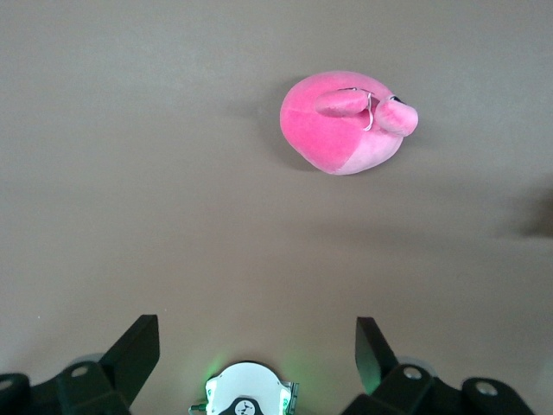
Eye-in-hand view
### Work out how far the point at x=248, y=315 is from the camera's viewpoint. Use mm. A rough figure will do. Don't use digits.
Six hundred fifty-three millimetres

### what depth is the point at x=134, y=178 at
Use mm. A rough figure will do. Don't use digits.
Five hundred eighty-nine millimetres

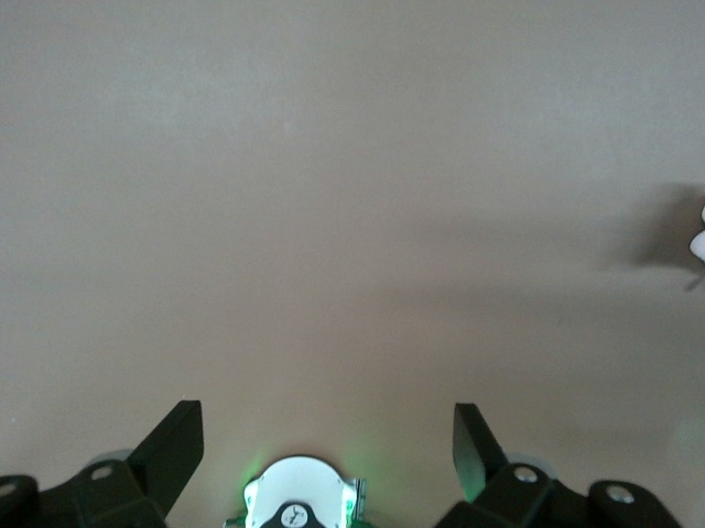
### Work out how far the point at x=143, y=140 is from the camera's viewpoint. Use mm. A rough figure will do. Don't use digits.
Five hundred forty millimetres

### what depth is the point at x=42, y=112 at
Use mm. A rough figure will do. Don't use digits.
Five hundred thirty-one millimetres

